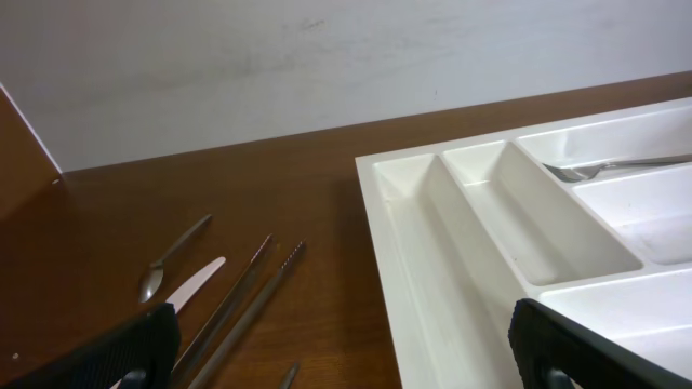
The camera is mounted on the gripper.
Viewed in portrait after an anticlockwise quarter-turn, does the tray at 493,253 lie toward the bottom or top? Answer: top
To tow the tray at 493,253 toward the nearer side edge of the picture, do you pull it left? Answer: no
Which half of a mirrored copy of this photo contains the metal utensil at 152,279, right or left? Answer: right
